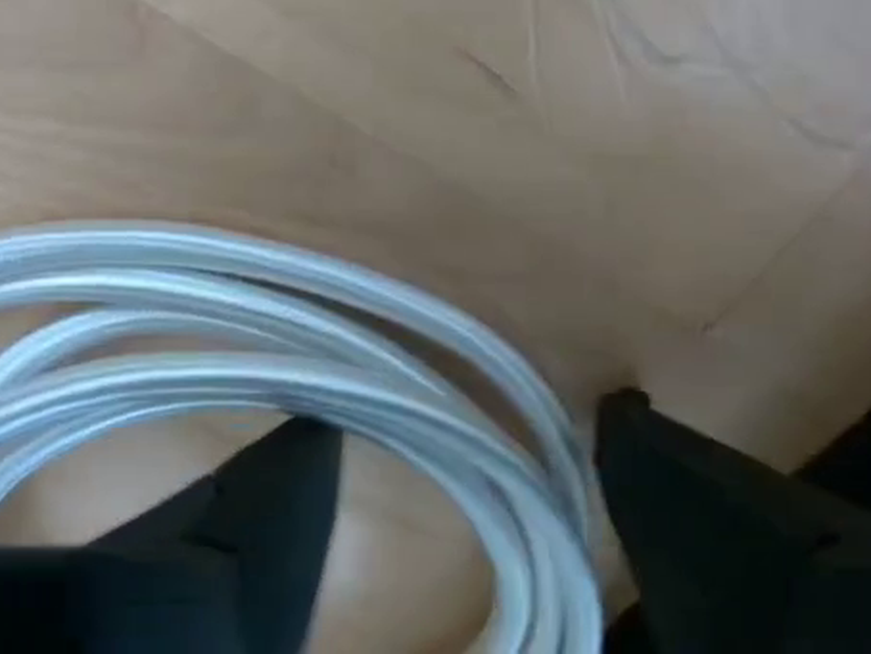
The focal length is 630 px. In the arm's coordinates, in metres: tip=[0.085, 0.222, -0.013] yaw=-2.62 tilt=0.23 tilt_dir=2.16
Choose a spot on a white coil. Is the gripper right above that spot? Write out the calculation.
White coil: pixel (499, 424)
Spot straight below the gripper: (465, 419)
Error right in the image ≈ 0.004 m
Error up in the image ≈ 0.007 m
Image right, in the arm's axes = (cos(yaw), sin(yaw)) = (cos(-2.62), sin(-2.62)) = (-0.867, -0.498)
Image up, in the arm's axes = (-sin(yaw), cos(yaw)) = (0.498, -0.867)
Move = error right × image right + error up × image up = 0.004 × (-0.867, -0.498) + 0.007 × (0.498, -0.867) = (0.000, -0.008) m
Target = tip + move = (0.085, 0.222) + (0.000, -0.008) = (0.085, 0.214) m
Distance to move = √(0.000² + (-0.008)²) = 0.008 m
Lined up (within 0.02 m)? 0.008 < 0.02, so yes
